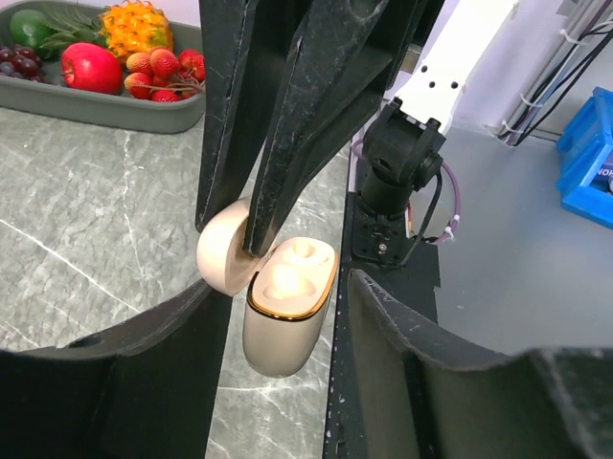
Distance of the case near (284, 326) from the gripper fingertips?
4.9 cm.

